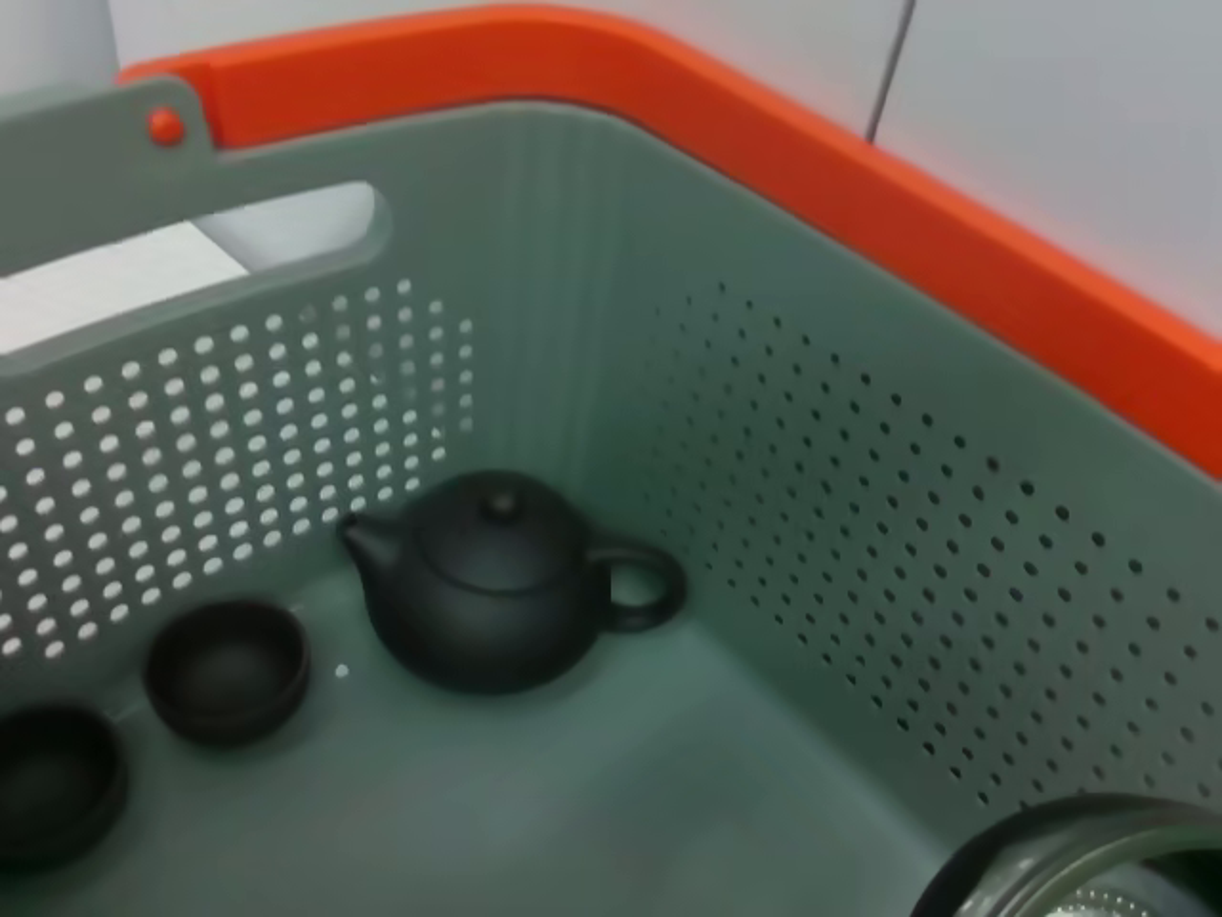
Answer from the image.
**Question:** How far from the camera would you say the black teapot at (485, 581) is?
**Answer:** 369 millimetres

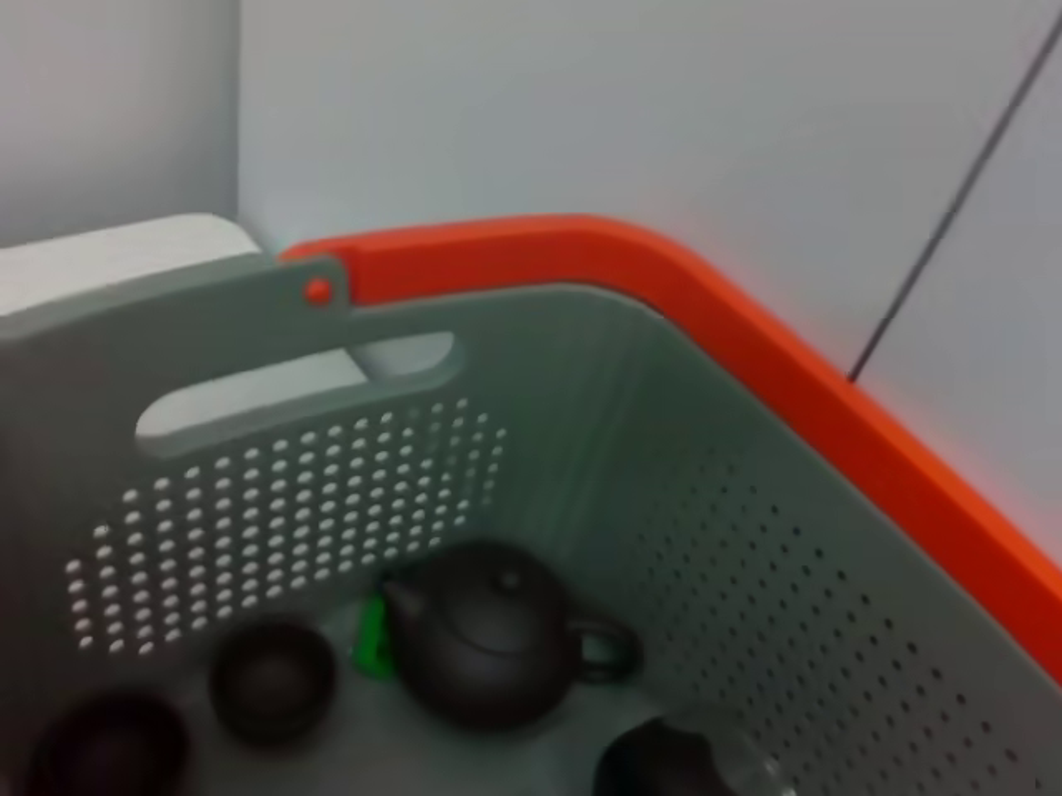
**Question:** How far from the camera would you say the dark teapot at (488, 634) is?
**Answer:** 402 millimetres

